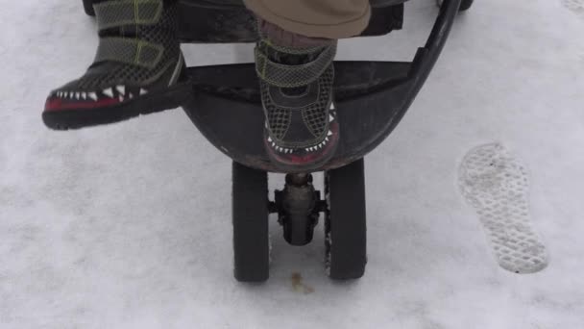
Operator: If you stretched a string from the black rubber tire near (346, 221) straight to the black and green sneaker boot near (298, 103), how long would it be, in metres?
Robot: Approx. 0.2 m.
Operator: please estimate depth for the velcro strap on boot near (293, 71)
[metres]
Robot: Approx. 1.3 m.
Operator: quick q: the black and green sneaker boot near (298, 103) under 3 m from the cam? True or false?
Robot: True.
